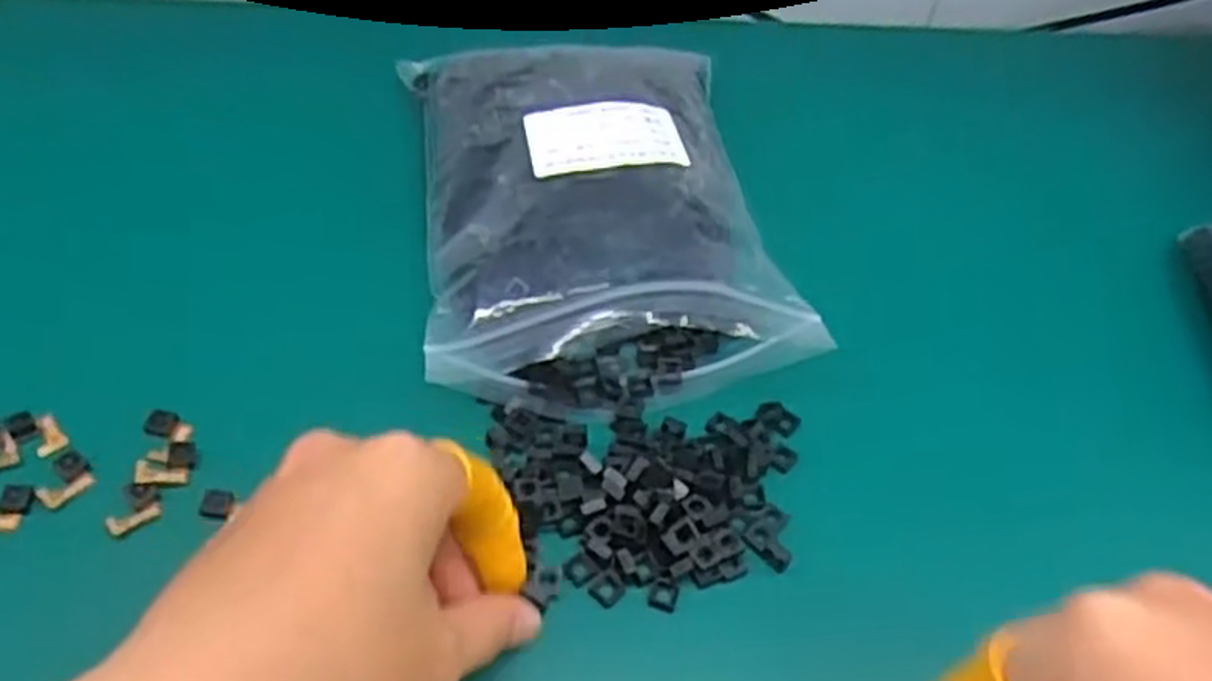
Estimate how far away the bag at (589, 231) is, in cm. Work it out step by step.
Opposite edges: (424, 340), (835, 343)
Real size: about 16.3 cm
Size in pixels = sqrt((835 - 424)^2 + (343 - 340)^2) = 411 px
Focal length: about 1040 px
Distance = focal length * real size / size in pixels = 1040 * 16.3 / 411 = 41.2 cm
